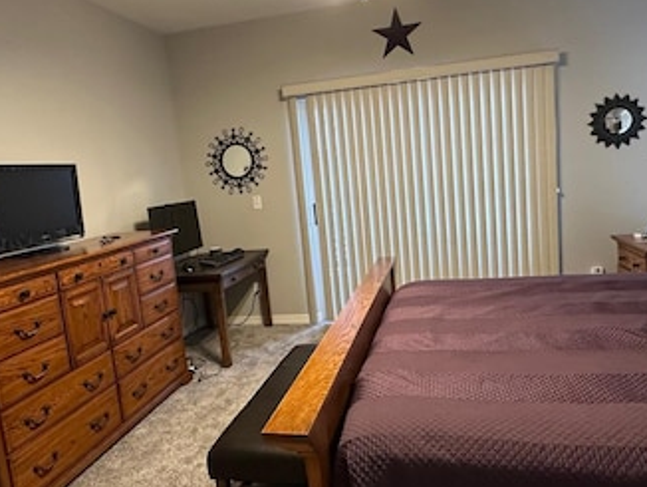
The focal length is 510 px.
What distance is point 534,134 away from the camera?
157 inches

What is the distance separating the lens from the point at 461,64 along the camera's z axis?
13.1 ft

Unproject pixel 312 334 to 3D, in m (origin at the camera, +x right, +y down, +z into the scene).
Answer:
(-0.10, 0.78, 4.33)

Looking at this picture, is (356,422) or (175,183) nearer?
(356,422)

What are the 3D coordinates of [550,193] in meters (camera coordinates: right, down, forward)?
(1.79, -0.39, 4.03)

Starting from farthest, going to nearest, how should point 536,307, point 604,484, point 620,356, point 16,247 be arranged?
1. point 16,247
2. point 536,307
3. point 620,356
4. point 604,484

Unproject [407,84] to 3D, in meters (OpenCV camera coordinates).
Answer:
(0.69, -1.30, 4.16)

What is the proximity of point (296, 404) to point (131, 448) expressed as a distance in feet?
5.85

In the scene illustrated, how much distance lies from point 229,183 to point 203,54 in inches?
45.1

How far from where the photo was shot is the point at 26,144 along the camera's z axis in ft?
9.87

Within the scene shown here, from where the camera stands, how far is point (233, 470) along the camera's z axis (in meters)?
1.93

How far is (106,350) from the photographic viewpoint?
2722 millimetres

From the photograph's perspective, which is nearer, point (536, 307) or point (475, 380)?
point (475, 380)

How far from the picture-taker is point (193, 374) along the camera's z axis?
3620 millimetres

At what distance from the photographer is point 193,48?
4496 millimetres

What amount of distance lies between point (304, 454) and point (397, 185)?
3.31 metres

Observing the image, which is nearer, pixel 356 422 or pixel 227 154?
pixel 356 422

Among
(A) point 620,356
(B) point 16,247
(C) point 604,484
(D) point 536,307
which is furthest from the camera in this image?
(B) point 16,247

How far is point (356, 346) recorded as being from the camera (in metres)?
1.88

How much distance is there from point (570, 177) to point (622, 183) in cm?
37

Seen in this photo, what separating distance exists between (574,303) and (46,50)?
3.32 m

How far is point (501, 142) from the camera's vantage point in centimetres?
406

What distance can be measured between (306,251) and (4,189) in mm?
2540
